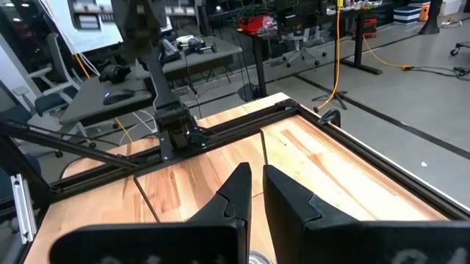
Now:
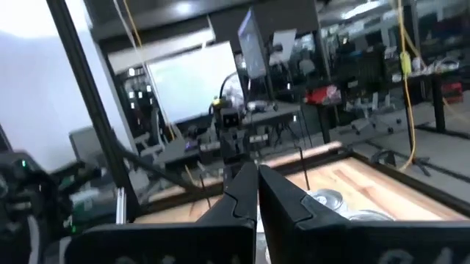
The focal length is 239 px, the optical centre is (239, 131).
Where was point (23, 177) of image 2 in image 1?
out of view
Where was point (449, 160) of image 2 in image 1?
[361, 93]
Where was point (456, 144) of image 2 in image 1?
[367, 78]
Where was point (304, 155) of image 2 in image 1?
[249, 110]
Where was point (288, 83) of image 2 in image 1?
[220, 4]
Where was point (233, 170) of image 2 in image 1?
[171, 135]
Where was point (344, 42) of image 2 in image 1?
out of view
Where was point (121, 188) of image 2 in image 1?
[17, 176]
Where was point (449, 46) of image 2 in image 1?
out of view
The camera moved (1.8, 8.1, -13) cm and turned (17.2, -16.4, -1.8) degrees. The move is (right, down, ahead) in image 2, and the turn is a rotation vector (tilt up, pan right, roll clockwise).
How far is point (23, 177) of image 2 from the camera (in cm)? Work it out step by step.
Same point in image 1: out of view, so can't triangulate
Depth by eye ≈ 64.6 cm
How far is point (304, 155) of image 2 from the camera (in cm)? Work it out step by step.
Same point in image 1: (249, 110)
Lens distortion: small
Corrected for the turn = (249, 110) rotated by (-17.2, 16.4, 1.8) degrees = (321, 185)
Shift in y = 185 − 155 = 30 px
Pixels from centre = 185 − 131 = 54 px
Depth = (focal length × move down − pixels from centre × move ahead) / shift = (239 × 8.1 − 54 × (-13)) / 30 = (1935.9 − (-702)) / 30 = 2637.9 / 30 = 87.9 cm
